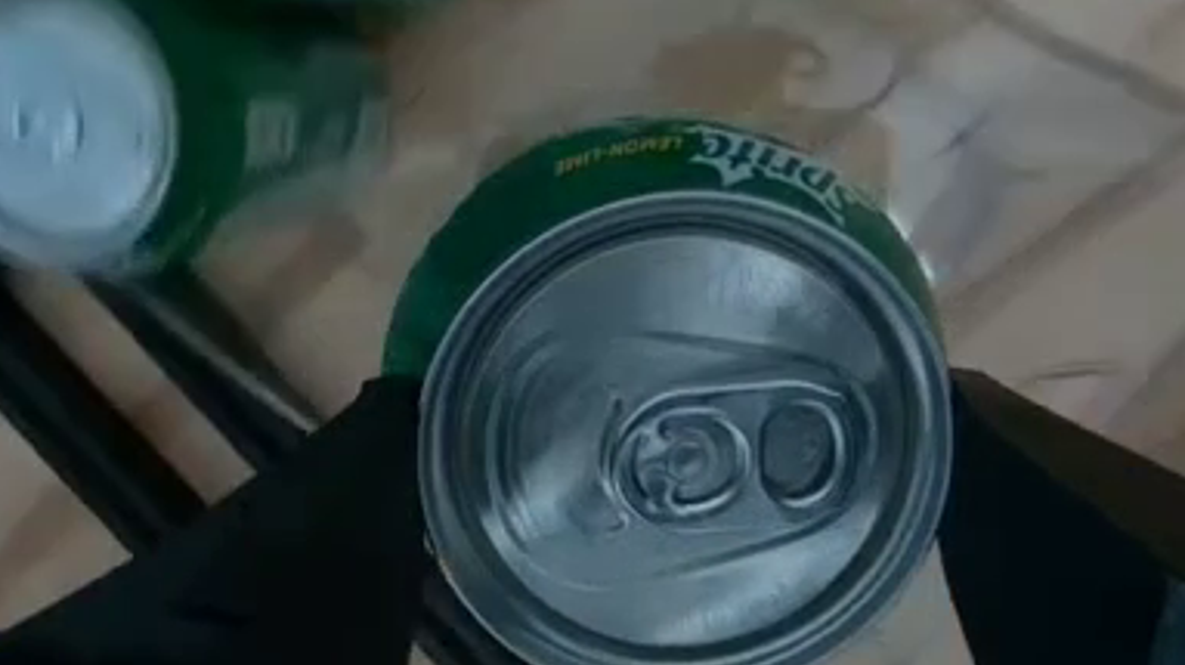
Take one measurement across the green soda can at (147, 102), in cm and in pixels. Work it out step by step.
True size ≈ 5.5 cm
Edges: (80, 270), (187, 6)
Size in the image = √((187 − 80)² + (270 − 6)²) = 285 px
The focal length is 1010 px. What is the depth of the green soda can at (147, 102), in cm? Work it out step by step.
Distance from the camera = focal length × true size / size in the image = 1010 × 5.5 / 285 = 19.5 cm
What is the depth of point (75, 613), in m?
0.061
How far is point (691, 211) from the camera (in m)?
0.096
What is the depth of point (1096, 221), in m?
0.287
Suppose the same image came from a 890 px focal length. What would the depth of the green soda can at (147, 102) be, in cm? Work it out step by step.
Distance from the camera = focal length × true size / size in the image = 890 × 5.5 / 285 = 17.2 cm
